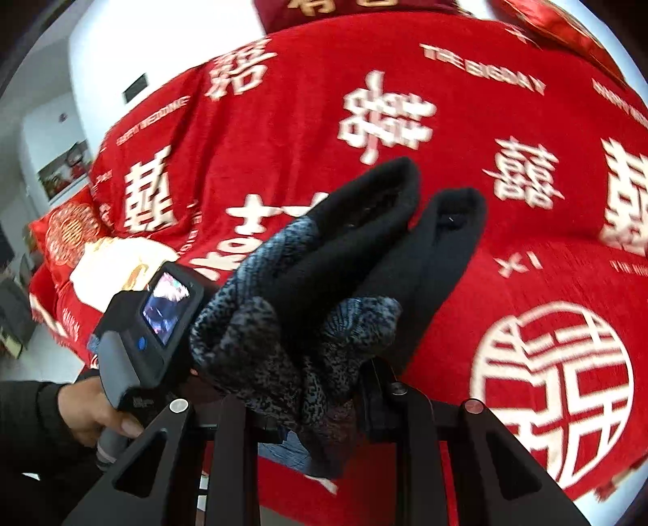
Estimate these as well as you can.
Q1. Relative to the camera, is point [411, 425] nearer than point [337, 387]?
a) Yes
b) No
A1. a) Yes

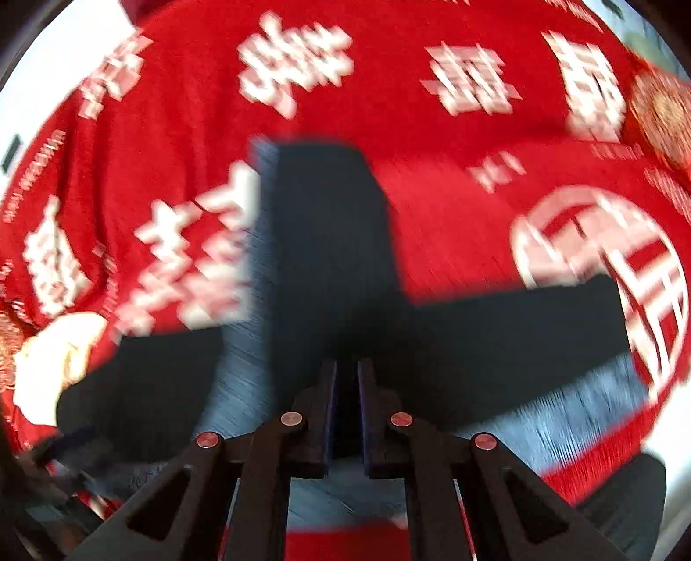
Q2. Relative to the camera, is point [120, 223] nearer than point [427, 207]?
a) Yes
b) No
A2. b) No

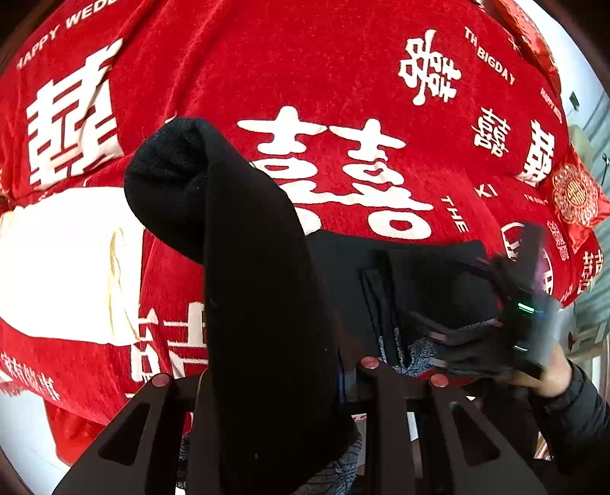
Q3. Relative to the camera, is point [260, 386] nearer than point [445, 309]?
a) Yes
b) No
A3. a) Yes

